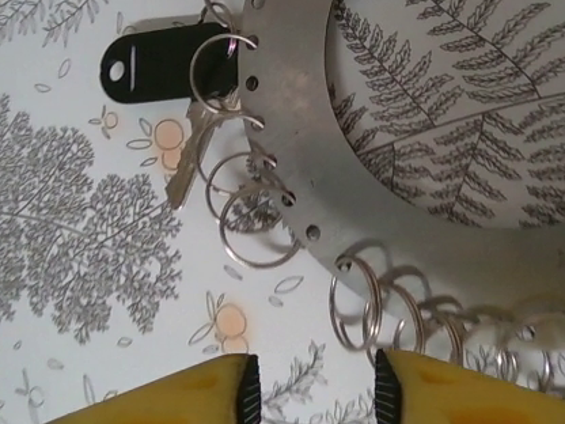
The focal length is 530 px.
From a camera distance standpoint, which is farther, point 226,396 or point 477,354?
point 477,354

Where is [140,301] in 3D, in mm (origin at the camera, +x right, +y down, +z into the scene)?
(-45, 28, 172)

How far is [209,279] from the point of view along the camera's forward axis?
0.525 ft

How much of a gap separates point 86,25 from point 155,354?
0.368ft

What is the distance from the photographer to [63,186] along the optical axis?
187mm

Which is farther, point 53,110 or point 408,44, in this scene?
point 53,110

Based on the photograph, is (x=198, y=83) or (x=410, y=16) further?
(x=198, y=83)

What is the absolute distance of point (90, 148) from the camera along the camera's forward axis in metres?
0.181

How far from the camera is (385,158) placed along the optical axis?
0.135 meters

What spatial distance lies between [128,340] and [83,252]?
34 mm

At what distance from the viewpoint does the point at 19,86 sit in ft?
0.646

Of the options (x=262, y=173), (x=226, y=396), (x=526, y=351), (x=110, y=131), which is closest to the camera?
(x=226, y=396)

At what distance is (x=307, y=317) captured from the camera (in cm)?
14.6

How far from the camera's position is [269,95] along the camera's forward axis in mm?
149

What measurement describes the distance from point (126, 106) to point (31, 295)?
7.7 centimetres

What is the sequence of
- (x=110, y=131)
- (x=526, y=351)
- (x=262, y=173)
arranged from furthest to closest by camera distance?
(x=110, y=131) → (x=262, y=173) → (x=526, y=351)

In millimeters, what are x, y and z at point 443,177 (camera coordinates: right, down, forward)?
(40, -9, 128)

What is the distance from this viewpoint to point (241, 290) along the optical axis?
155 mm

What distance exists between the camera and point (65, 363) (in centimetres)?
18.8

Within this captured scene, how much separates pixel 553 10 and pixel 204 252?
4.44 inches

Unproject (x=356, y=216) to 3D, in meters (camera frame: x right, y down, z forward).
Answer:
(0.019, 0.001, 0.138)

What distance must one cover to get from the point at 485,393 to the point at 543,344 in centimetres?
5.7

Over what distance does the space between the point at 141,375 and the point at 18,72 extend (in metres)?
0.119
